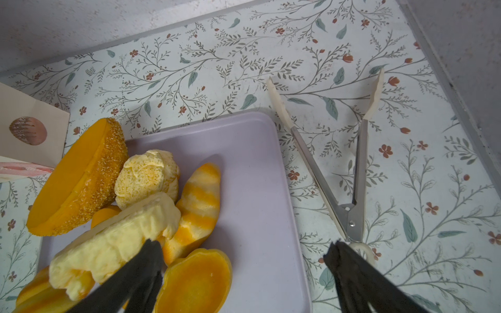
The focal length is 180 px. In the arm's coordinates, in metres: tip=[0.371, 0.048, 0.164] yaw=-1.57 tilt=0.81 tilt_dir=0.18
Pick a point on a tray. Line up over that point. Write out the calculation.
Tray: pixel (254, 234)
Spot straight below the gripper: (266, 230)
Offset right in the image ≈ -0.016 m
Offset up in the image ≈ -0.004 m
Image right, in the arm's axes = (cos(yaw), sin(yaw)) = (cos(-1.57), sin(-1.57)) = (0.001, -1.000)
Image up, in the arm's axes = (-sin(yaw), cos(yaw)) = (1.000, 0.001)
Move = offset right × image right + offset up × image up = -0.016 × (0.001, -1.000) + (-0.004) × (1.000, 0.001) = (-0.004, 0.016) m
Goal = tip + move = (0.371, 0.048) + (-0.004, 0.016) = (0.367, 0.064) m
Distance to move = √((-0.004)² + 0.016²) = 0.016 m
Lined up before the move (within 0.02 m)? 0.016 < 0.02, so yes
